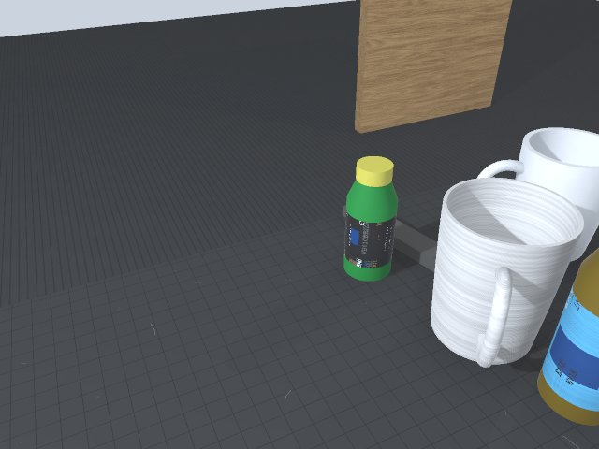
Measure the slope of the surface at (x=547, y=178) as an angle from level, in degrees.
88

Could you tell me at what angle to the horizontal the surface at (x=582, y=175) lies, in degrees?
89

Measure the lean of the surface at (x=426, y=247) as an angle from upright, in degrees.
90

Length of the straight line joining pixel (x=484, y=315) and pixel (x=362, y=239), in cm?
12.1

